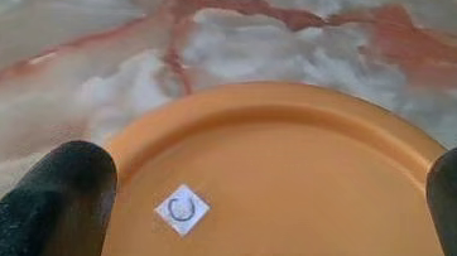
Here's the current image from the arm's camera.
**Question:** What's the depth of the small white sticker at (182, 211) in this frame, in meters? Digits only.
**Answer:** 0.146

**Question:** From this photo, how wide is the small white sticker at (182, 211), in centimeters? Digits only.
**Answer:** 1.2

